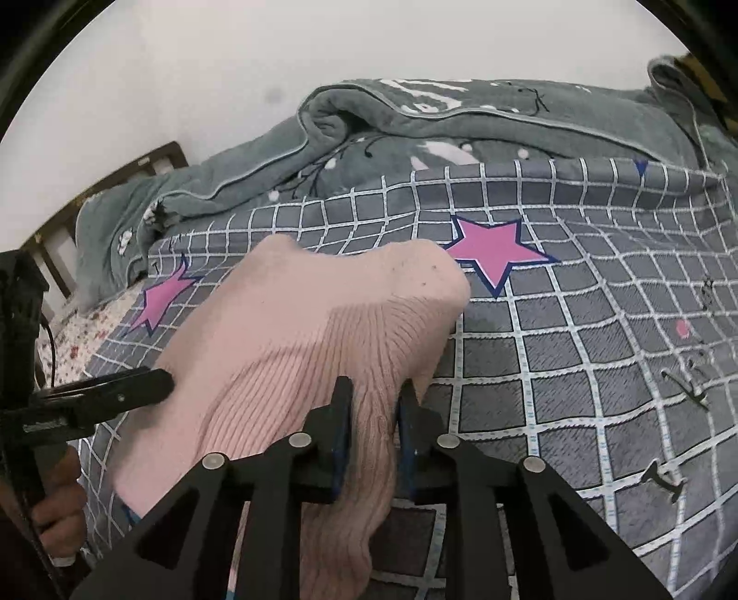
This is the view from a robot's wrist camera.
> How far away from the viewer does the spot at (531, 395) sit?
It's roughly 0.140 m from the lens.
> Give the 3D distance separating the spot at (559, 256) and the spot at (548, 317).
roughly 0.084 m
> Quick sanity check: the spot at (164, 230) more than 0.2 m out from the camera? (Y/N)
Y
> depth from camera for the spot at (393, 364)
I'd estimate 0.116 m.
